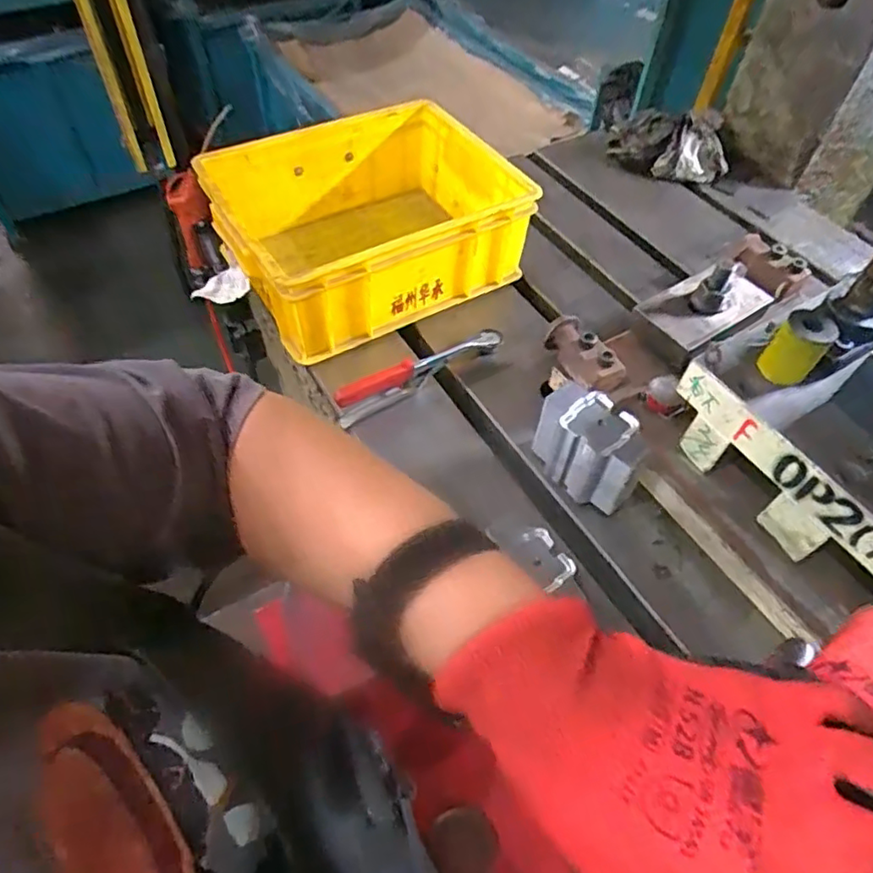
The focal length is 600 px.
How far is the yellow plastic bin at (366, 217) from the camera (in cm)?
77.3
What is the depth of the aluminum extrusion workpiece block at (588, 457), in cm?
57.3
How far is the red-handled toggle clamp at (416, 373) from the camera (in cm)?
65.5
